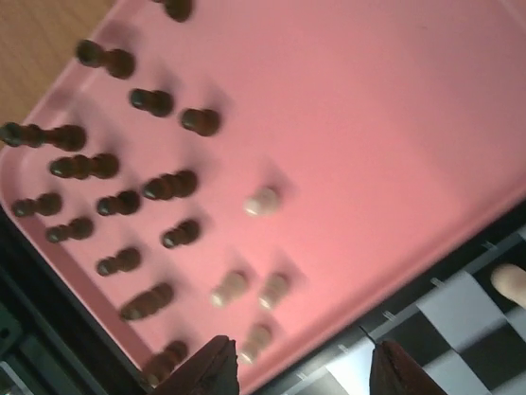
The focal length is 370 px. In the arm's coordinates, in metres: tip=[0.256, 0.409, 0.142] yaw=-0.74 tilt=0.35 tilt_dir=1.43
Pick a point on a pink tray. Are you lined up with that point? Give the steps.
Pink tray: at (402, 120)
Where the gripper would land: (351, 251)
Offset right in the image: about 0.025 m
Offset up in the image: about 0.072 m
Image right, in the arm's axes = (cos(yaw), sin(yaw)) = (cos(-0.74), sin(-0.74)) = (0.738, -0.674)
Image up, in the arm's axes = (-sin(yaw), cos(yaw)) = (0.674, 0.738)
Move = offset right * image right + offset up * image up = 0.025 * (0.738, -0.674) + 0.072 * (0.674, 0.738) = (0.067, 0.036) m
Target = tip + move = (0.256, 0.409) + (0.067, 0.036) = (0.323, 0.445) m
Length of the move = sqrt(0.067^2 + 0.036^2) = 0.076 m
Lined up (within 0.02 m)? 0.076 >= 0.02, so no
